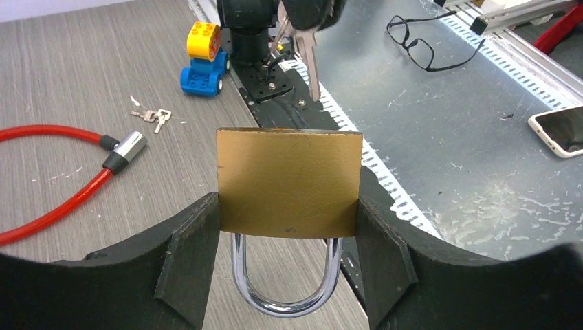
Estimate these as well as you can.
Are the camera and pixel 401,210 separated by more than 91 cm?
no
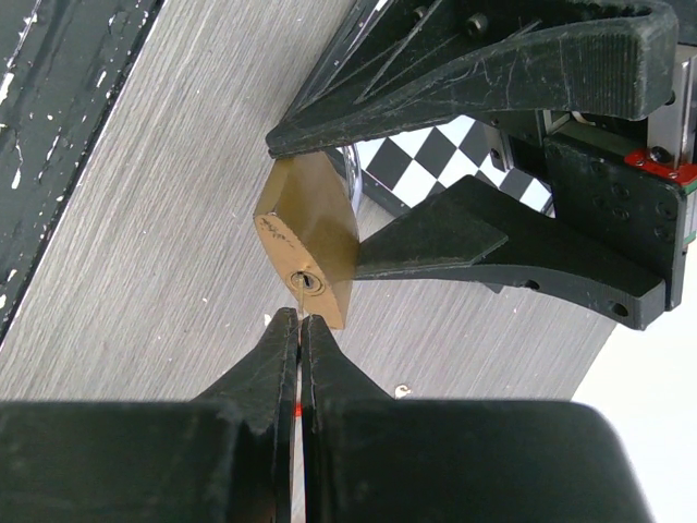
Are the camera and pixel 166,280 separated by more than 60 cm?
no
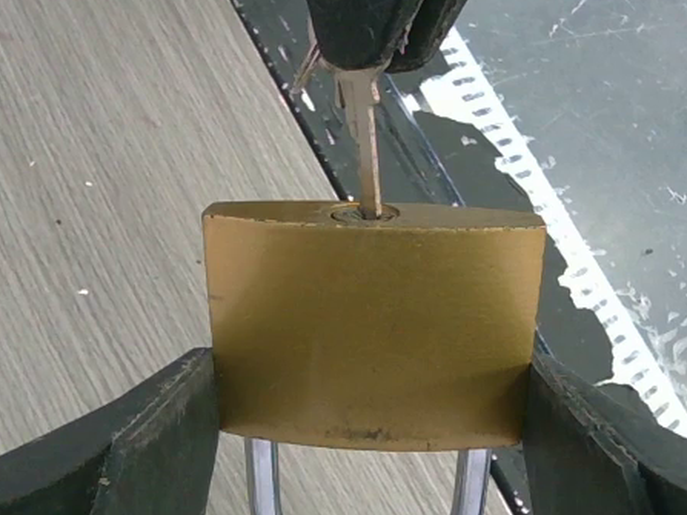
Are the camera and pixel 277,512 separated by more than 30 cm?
no
